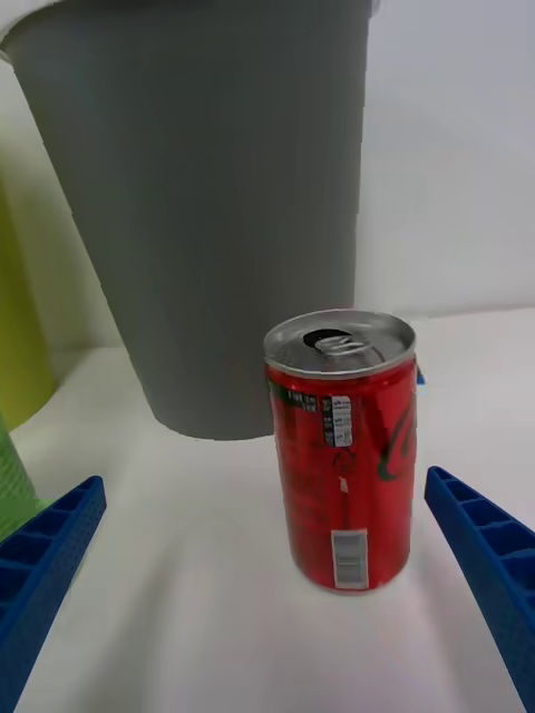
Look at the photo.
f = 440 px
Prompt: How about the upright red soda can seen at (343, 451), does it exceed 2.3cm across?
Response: Yes.

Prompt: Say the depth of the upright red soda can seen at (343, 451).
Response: About 14.2cm.

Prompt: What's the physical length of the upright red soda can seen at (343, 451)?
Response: It's about 11.3cm long.

